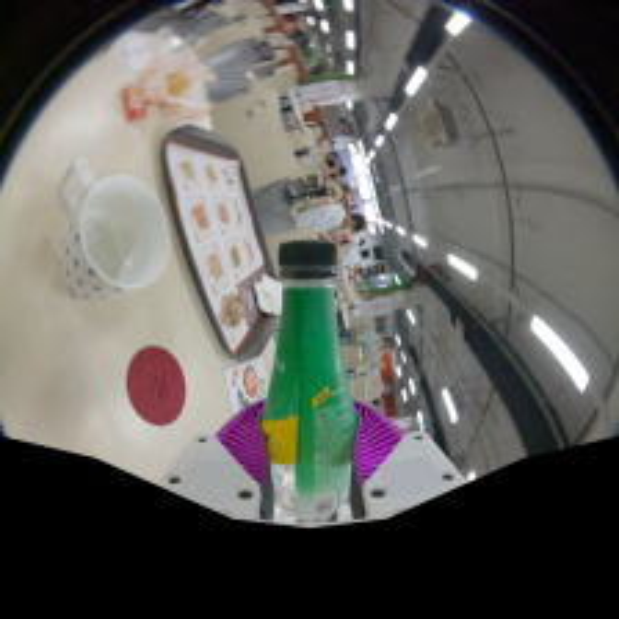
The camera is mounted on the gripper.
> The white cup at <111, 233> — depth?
0.151 m
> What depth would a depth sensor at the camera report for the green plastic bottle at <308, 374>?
0.097 m
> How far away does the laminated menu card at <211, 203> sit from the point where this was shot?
0.366 m
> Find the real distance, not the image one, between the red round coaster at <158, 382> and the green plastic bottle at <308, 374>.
0.213 m
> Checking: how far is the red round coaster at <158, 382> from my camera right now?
0.218 m
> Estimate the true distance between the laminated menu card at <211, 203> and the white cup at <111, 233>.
0.244 m
